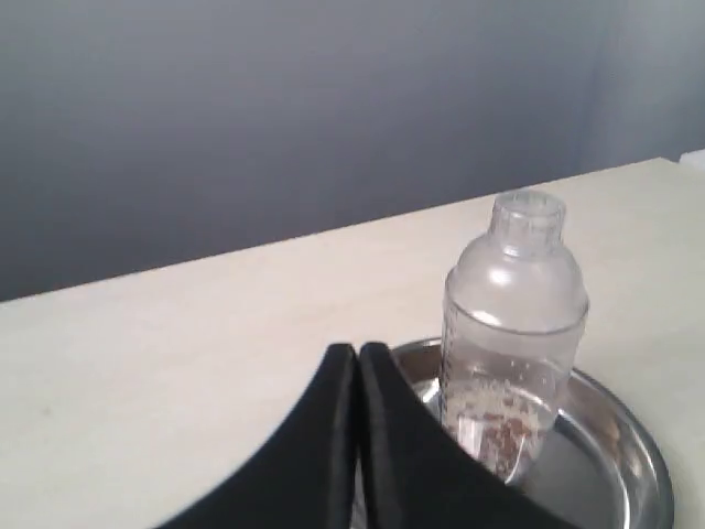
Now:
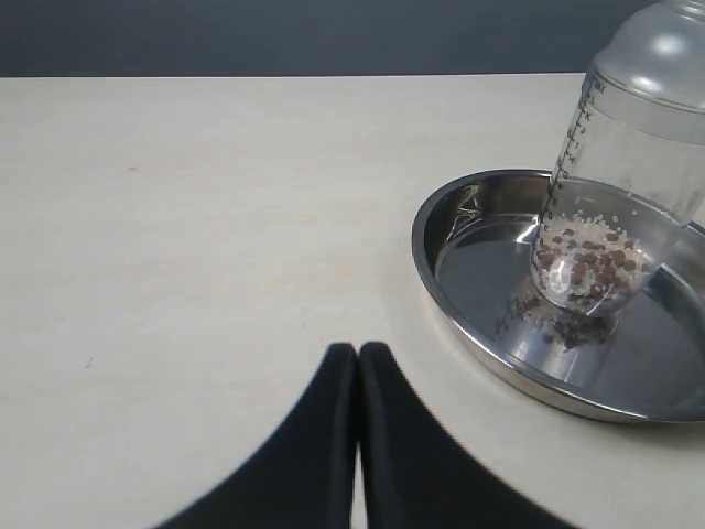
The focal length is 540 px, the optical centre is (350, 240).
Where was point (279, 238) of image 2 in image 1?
[201, 464]
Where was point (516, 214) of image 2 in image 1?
[420, 381]
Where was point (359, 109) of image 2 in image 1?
[269, 281]
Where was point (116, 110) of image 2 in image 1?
[24, 337]
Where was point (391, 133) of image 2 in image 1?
[302, 304]
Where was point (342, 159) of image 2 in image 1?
[256, 346]
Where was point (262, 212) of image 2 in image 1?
[182, 433]
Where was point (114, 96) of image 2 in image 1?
[21, 320]
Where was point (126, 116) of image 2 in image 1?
[35, 342]
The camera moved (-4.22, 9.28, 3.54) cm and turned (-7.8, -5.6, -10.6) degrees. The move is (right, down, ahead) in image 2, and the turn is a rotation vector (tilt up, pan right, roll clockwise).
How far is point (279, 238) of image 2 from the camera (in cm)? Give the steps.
Same point in image 1: (201, 464)
Lens distortion: small
Corrected for the turn = (201, 464) rotated by (7.8, 5.6, 10.6) degrees = (232, 354)
Disparity in y = 354 − 238 = 116 px
Pixels from centre = 354 − 240 = 114 px
Depth = (focal length × move down − pixels from centre × move ahead) / disparity = (540 × 9.28 − 114 × 3.54) / 116 = (5011.2 − 403.56) / 116 = 4607.64 / 116 = 39.7 cm
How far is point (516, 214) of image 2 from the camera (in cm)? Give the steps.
Same point in image 1: (420, 381)
Lens distortion: small
Corrected for the turn = (420, 381) rotated by (7.8, 5.6, 10.6) degrees = (451, 322)
Disparity in y = 322 − 214 = 108 px
Pixels from centre = 322 − 240 = 82 px
Depth = (focal length × move down − pixels from centre × move ahead) / disparity = (540 × 9.28 − 82 × 3.54) / 108 = (5011.2 − 290.28) / 108 = 4720.92 / 108 = 43.7 cm
